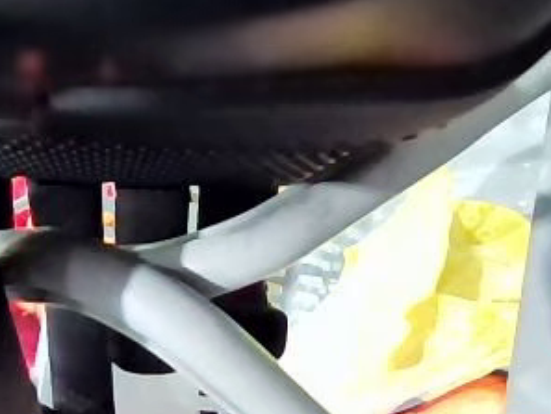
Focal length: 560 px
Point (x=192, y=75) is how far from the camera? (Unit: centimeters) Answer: About 5.8 cm
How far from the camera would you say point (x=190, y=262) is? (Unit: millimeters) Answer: About 90 mm
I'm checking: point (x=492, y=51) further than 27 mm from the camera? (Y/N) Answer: Y
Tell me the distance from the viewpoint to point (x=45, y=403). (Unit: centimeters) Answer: About 10.2 cm
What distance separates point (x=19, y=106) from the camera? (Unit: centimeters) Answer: About 6.0 cm
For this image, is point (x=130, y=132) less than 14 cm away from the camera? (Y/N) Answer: Y
